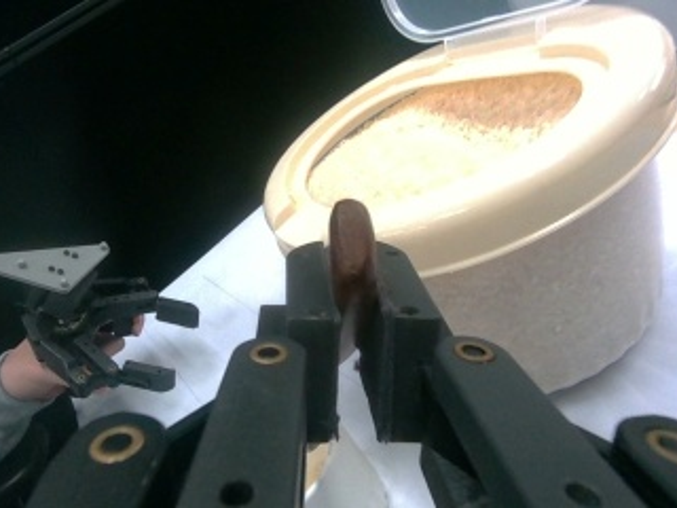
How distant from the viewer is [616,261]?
0.20m

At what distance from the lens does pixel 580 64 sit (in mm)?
210

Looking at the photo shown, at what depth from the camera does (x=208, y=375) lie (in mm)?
417

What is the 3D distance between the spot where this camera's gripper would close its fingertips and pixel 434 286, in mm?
92

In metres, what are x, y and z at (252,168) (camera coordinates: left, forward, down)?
(0.252, 1.329, -0.251)

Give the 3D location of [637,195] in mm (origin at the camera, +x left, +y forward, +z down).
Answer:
(-120, 195, -23)

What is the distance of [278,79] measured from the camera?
51.91 inches

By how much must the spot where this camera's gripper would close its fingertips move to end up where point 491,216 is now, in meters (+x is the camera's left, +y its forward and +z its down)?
(-0.054, 0.052, -0.021)

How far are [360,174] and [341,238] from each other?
16.5 cm

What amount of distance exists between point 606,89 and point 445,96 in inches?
4.49

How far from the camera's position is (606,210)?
0.607 ft

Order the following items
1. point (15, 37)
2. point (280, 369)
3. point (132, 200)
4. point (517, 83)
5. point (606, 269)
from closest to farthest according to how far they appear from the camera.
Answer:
point (280, 369) < point (606, 269) < point (517, 83) < point (15, 37) < point (132, 200)

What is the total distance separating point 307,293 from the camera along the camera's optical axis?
0.289 ft

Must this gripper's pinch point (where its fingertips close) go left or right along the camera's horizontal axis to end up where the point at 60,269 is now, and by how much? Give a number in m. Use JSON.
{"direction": "left", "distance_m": 0.215}

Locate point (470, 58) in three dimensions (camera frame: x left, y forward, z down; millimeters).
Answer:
(-76, 272, -113)

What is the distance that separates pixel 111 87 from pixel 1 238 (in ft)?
1.43

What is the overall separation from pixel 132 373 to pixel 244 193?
1017 mm

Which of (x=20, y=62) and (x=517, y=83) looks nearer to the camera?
(x=517, y=83)

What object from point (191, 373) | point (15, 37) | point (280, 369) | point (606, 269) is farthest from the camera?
point (15, 37)

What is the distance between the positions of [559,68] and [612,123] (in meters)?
0.06

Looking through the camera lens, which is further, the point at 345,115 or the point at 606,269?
the point at 345,115

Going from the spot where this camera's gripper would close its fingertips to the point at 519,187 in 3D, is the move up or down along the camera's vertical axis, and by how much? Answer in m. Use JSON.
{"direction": "up", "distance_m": 0.031}

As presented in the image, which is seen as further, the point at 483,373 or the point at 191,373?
the point at 191,373

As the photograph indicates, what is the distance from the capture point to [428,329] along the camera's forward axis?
0.08 meters

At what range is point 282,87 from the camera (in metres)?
1.33

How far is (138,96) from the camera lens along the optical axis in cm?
110.2

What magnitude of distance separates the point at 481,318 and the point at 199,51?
1.19 m
